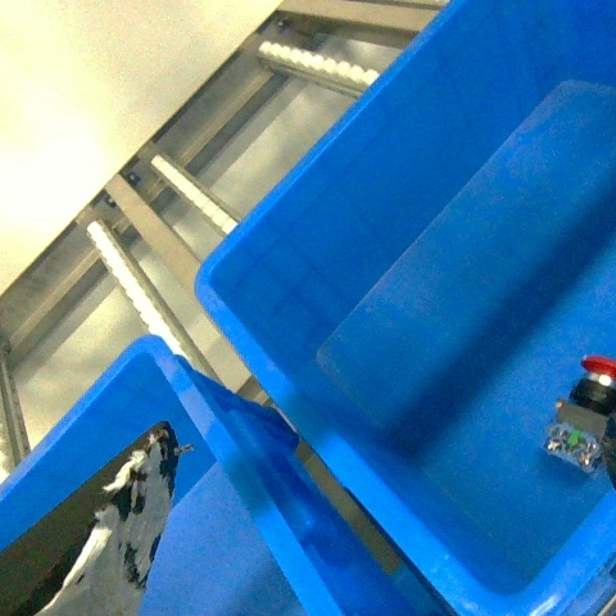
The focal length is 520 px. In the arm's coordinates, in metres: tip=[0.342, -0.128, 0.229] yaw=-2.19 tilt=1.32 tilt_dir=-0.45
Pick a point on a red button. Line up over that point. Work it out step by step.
Red button: at (592, 407)
Spot straight below the gripper: (585, 592)
Error right in the picture ≈ 0.014 m
Error up in the picture ≈ 0.135 m
Picture right, in the arm's axes = (cos(yaw), sin(yaw)) = (cos(-2.19), sin(-2.19)) = (-0.580, -0.814)
Picture up, in the arm's axes = (-sin(yaw), cos(yaw)) = (0.814, -0.580)
Move = error right × picture right + error up × picture up = 0.014 × (-0.580, -0.814) + 0.135 × (0.814, -0.580) = (0.102, -0.090) m
Target = tip + move = (0.342, -0.128) + (0.102, -0.090) = (0.444, -0.218) m
Distance to move = √(0.102² + (-0.090)²) = 0.136 m
Lined up to begin with (within 0.02 m)? 0.136 ≥ 0.02, so no
